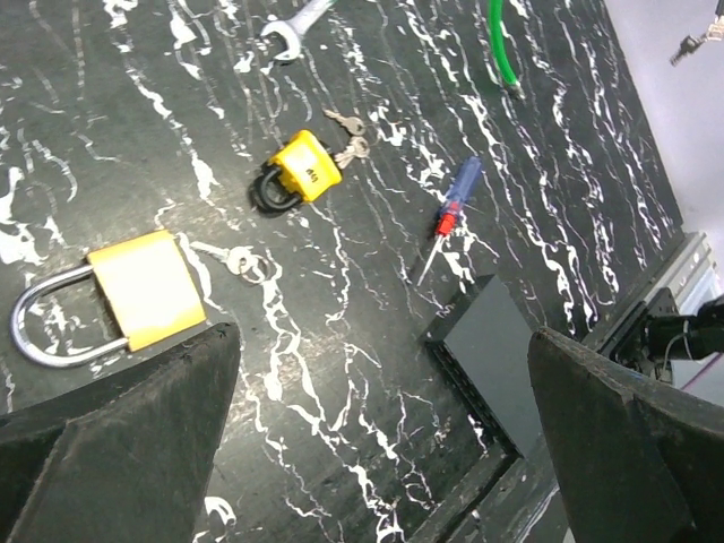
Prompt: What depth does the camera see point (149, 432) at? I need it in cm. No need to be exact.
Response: About 10cm.

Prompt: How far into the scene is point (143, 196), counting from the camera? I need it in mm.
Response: Roughly 337mm from the viewpoint.

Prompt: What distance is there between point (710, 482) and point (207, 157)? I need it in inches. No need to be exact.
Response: Close to 14in.

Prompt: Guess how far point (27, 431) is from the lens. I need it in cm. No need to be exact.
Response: The camera is 7cm from point (27, 431).

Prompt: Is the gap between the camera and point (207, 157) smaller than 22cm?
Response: no

